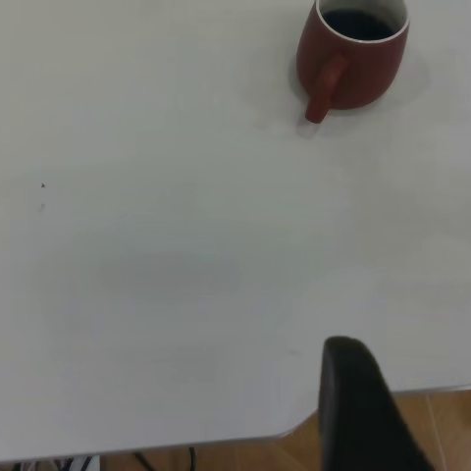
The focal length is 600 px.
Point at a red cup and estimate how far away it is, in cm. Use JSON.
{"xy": [355, 59], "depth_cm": 51.0}
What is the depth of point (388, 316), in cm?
49.9
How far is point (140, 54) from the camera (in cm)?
61.8
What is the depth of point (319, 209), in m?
0.542
